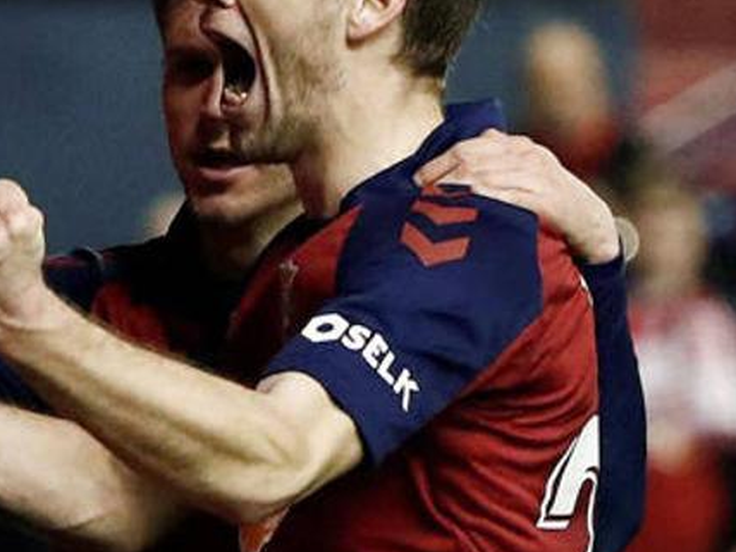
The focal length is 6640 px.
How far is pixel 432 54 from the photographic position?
9.08m

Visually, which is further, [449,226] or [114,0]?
[114,0]

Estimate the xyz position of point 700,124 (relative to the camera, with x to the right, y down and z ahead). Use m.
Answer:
(1.22, -0.55, 24.27)

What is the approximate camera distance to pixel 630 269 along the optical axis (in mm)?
18855

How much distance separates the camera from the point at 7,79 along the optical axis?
2419 cm

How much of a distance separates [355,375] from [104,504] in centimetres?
136

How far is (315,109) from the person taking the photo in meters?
8.97

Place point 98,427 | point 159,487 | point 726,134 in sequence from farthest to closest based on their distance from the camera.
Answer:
point 726,134, point 159,487, point 98,427

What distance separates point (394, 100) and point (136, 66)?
1507cm

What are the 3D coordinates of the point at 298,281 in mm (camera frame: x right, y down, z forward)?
(-92, 7, 8789)

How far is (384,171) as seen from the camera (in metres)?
9.00

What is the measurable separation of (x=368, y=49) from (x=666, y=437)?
943 centimetres

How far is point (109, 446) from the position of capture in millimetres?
7961

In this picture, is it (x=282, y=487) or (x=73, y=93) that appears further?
(x=73, y=93)

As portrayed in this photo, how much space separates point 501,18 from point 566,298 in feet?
52.3

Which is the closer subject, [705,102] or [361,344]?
[361,344]

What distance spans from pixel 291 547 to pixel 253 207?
1.53 metres

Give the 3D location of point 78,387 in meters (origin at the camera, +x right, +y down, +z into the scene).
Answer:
(-0.34, 0.13, 7.84)

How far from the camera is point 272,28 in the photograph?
891cm

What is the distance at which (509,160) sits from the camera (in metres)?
8.99

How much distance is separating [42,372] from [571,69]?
503 inches

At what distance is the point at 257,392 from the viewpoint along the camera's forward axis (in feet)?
26.7

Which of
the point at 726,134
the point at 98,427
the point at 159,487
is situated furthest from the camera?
the point at 726,134
